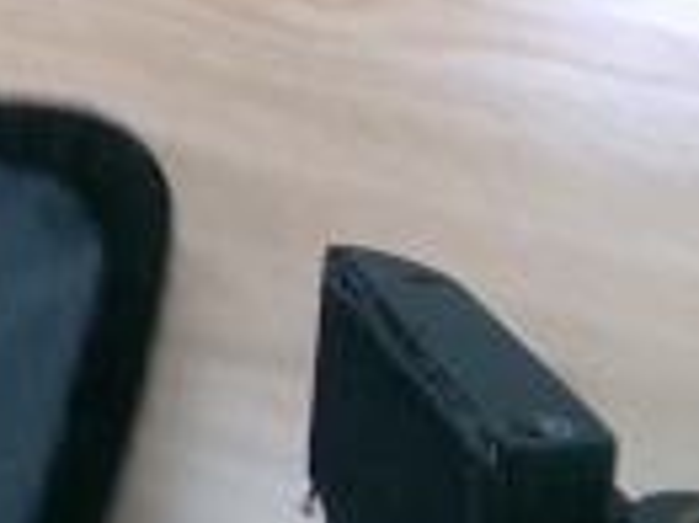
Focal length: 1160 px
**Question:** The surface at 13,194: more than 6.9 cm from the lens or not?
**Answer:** yep

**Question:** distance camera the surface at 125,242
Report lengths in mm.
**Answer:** ~161 mm

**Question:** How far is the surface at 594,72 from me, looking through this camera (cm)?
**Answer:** ~18.4 cm

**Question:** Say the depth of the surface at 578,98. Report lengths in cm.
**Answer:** ~18.1 cm

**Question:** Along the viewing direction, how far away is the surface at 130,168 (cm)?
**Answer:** ~16.7 cm

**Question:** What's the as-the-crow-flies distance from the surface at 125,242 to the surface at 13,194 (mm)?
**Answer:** ~19 mm

